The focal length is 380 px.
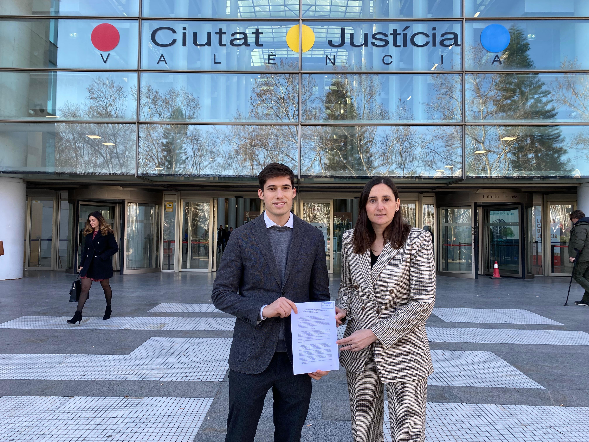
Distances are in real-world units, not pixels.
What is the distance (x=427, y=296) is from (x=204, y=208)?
45.2 ft

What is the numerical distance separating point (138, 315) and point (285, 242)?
607cm

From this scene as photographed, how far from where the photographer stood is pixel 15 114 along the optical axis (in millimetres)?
11562

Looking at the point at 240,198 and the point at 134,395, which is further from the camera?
the point at 240,198

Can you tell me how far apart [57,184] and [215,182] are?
588 cm

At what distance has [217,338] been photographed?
5.70 m

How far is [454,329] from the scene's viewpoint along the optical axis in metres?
6.28

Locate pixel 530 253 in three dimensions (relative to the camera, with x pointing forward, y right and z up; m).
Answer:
(13.58, 8.34, -1.16)

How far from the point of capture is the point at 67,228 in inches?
603

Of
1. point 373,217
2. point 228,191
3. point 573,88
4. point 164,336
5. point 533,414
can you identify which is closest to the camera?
point 373,217

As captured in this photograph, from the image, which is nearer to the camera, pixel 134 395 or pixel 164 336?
pixel 134 395

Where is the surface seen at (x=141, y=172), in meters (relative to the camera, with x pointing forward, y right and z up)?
(11.65, -4.63, 1.46)

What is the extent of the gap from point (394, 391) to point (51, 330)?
5879 millimetres

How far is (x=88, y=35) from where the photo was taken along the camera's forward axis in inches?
476

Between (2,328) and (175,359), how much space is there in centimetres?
340

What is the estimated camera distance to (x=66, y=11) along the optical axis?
477 inches

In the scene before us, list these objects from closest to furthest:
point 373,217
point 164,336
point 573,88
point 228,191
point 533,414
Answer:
point 373,217, point 533,414, point 164,336, point 573,88, point 228,191

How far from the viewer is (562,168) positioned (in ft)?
37.3

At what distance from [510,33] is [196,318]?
12384mm

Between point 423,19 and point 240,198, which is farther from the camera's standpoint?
point 240,198

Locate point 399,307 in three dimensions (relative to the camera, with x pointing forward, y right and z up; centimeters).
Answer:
(206, 56, -46)

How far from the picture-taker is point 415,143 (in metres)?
11.7

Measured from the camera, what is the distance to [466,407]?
11.4 ft
